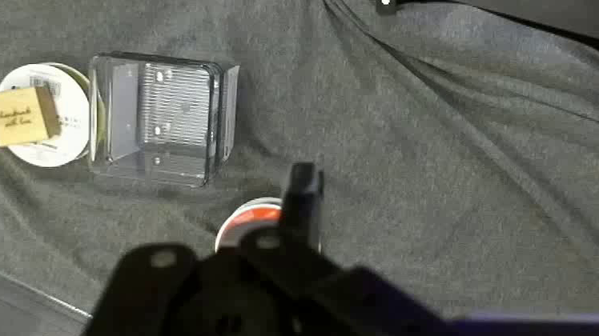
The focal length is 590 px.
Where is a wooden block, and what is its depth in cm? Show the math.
Location: (19, 117)
Edge pixels: (15, 86), (31, 144)
Apparent span = √((31 − 15)² + (144 − 86)²) = 60 px
Real span ≈ 5.4 cm
Distance = focal length × real span / apparent span = 590 × 5.4 / 60 = 53.1 cm
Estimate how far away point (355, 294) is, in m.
0.092
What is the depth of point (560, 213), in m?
0.549
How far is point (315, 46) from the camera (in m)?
0.551
